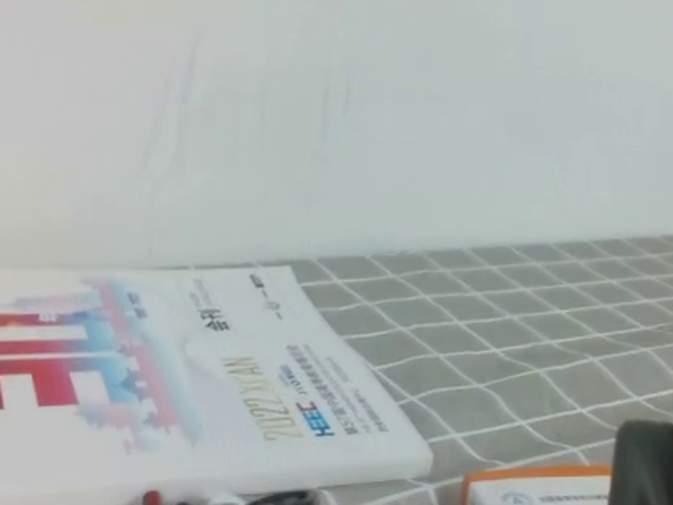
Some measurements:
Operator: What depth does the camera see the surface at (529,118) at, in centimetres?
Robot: ~75.0 centimetres
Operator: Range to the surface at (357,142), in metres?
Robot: ~0.676 metres
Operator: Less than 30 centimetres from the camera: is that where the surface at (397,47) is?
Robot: no
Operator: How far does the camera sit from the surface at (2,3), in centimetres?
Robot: ~52.4 centimetres
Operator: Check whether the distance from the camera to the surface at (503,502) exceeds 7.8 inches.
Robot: yes
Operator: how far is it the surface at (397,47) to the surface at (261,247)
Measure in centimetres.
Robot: ~16.7 centimetres
